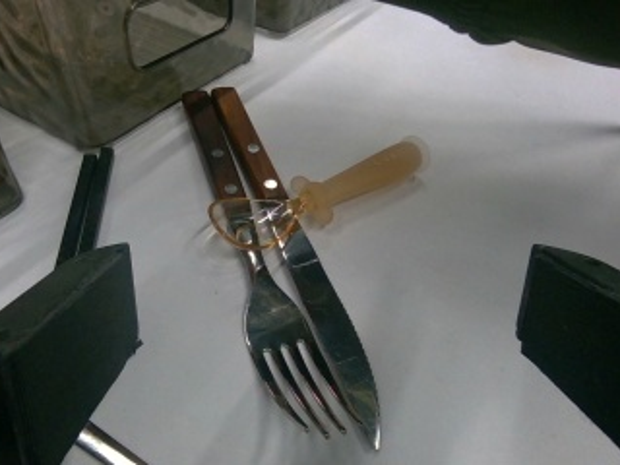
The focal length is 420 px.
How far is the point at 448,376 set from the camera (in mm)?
157

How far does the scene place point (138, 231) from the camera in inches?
7.03

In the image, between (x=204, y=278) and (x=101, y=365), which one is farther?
(x=204, y=278)

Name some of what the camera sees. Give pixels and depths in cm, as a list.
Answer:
- amber plastic spoon (363,175): 20.6 cm
- wood-handled fork (260,310): 15.8 cm

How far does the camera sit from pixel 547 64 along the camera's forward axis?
14.64 inches

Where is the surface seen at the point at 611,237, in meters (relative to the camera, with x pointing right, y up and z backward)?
(0.157, -0.003, -0.227)

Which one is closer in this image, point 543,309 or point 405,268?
point 543,309

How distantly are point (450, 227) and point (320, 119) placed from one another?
10.5cm

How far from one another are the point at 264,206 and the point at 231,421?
0.088m

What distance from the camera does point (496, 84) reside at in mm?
333

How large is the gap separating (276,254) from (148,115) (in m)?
0.116

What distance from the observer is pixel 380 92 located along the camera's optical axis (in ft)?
0.973

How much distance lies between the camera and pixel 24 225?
171mm

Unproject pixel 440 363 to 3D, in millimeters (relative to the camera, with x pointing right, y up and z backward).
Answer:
(49, -49, -160)

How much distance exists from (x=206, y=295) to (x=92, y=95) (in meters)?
0.109

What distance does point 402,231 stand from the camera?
0.205m

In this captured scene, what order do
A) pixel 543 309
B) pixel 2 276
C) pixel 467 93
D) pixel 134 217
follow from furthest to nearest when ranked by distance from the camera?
pixel 467 93 > pixel 134 217 > pixel 2 276 > pixel 543 309

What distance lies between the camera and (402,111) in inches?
11.15
